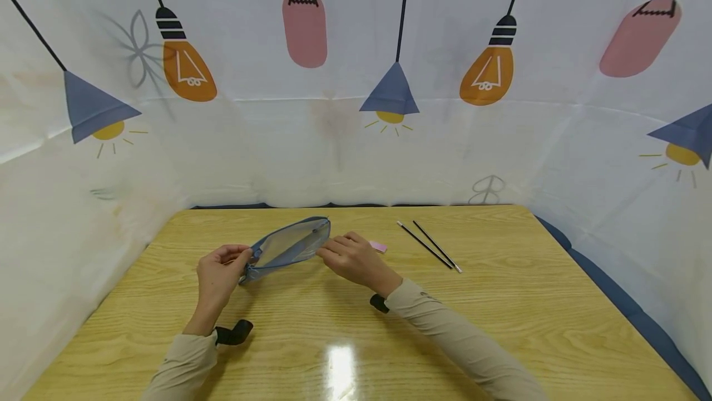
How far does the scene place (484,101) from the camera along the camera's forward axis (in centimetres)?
55.9

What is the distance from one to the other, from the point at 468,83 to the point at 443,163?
0.693ft

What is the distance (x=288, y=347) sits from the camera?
0.43 metres

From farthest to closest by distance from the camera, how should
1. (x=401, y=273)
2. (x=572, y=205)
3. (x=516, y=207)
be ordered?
(x=516, y=207) > (x=572, y=205) > (x=401, y=273)

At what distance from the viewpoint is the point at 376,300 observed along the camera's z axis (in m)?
0.46

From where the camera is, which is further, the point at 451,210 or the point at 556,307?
the point at 451,210

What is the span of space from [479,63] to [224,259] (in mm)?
641

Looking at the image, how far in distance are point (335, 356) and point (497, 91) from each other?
25.71 inches

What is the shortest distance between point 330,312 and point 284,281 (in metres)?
0.12

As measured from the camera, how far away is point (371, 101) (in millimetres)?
554

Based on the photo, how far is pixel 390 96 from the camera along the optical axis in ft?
1.78

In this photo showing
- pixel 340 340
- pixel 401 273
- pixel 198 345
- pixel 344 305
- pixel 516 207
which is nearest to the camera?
pixel 198 345

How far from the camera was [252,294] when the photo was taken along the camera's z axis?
1.685 ft

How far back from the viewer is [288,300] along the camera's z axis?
0.51 meters

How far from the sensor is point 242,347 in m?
0.43

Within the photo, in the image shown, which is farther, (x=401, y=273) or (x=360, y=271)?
(x=401, y=273)

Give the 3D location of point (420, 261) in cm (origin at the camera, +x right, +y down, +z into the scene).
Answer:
(14.6, 15.2, 57.9)

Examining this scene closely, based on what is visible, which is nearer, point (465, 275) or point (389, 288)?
point (389, 288)

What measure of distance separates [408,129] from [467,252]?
348 mm

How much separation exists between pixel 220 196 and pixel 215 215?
2.42 inches

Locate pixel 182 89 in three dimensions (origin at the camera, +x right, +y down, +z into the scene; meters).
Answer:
(-0.359, -0.259, 0.528)

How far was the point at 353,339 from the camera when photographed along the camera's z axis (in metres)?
0.44

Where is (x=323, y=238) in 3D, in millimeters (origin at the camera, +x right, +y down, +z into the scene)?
(-69, 88, 544)
